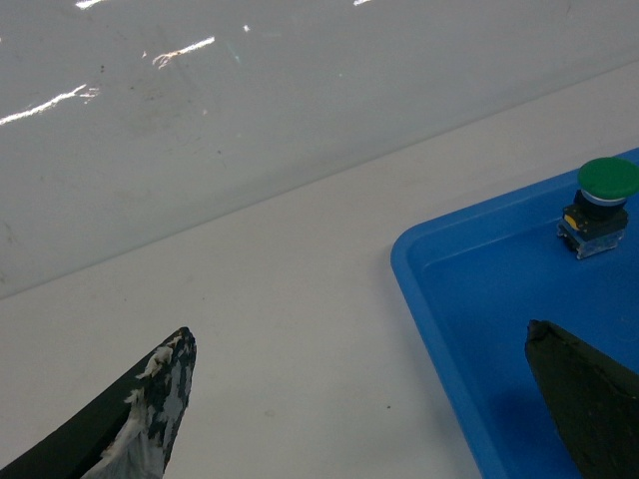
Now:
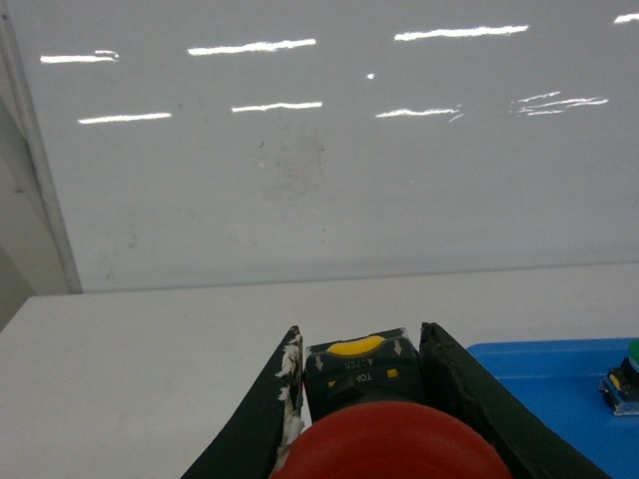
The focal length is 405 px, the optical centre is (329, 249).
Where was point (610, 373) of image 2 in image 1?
[565, 214]
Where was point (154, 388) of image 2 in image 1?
[73, 384]
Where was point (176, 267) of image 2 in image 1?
[73, 246]
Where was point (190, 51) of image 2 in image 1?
out of view
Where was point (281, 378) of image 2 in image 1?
on the gripper
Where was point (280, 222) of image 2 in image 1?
[166, 158]
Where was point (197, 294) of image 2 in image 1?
[106, 268]
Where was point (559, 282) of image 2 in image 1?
[500, 132]
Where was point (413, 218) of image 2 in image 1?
[317, 106]
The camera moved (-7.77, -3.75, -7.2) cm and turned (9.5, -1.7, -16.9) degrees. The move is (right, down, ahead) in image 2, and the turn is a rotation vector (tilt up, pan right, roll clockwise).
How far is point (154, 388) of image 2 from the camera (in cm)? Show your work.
Match in image 1: (73, 384)
Lens distortion: small
With the camera's turn undone = (73, 384) rotated by (-9.5, 1.7, 16.9) degrees = (37, 375)
Disparity in x = 37 - 154 = -117 px
Pixels from centre = 37 - 329 = -292 px
Depth = (focal length * move right - pixels from centre * move ahead) / disparity = (405 * (-7.77) - (-292) * (-7.2)) / (-117) = (-3146.85 - 2102.4) / (-117) = -5249.25 / (-117) = 44.9 cm
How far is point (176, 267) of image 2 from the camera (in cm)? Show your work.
Match in image 1: (73, 246)
Lens distortion: small
With the camera's turn undone = (73, 246) rotated by (-9.5, 1.7, 16.9) degrees = (92, 241)
Disparity in x = 92 - 176 = -84 px
Pixels from centre = 92 - 329 = -237 px
Depth = (focal length * move right - pixels from centre * move ahead) / disparity = (405 * (-7.77) - (-237) * (-7.2)) / (-84) = (-3146.85 - 1706.4) / (-84) = -4853.25 / (-84) = 57.8 cm
